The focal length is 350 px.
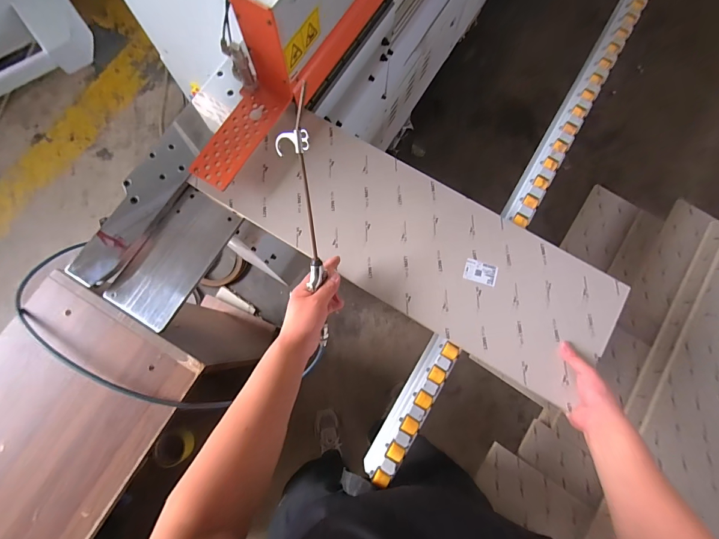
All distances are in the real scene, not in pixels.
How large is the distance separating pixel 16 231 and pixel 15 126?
1.739ft

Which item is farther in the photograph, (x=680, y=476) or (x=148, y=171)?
(x=680, y=476)

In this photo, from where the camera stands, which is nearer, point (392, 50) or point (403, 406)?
point (403, 406)

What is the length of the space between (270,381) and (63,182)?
1821mm

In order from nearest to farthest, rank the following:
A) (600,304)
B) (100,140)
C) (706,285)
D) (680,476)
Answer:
1. (600,304)
2. (680,476)
3. (706,285)
4. (100,140)

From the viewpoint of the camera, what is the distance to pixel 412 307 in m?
0.632

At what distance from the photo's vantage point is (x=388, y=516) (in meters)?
0.349

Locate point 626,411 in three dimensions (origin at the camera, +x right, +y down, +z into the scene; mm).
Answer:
(773, 411, 999)

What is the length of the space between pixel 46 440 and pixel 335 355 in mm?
1013

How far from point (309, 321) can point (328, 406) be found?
1.087 metres

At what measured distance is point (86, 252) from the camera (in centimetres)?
64.4

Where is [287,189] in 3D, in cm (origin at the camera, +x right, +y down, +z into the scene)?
(-13.9, -15.6, 66.9)

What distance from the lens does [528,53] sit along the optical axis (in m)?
1.835

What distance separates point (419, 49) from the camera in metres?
1.154

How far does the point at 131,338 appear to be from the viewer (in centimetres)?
63.4

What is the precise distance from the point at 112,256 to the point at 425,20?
107.7 centimetres

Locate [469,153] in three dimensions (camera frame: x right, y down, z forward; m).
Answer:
(0.563, -0.594, 1.763)

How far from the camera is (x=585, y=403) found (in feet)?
1.856

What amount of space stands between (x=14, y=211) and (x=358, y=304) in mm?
1651

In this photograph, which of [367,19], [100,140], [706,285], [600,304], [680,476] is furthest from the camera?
[100,140]

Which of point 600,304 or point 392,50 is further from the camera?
point 392,50

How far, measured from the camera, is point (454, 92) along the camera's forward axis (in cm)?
177.8

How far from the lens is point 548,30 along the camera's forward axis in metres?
1.768
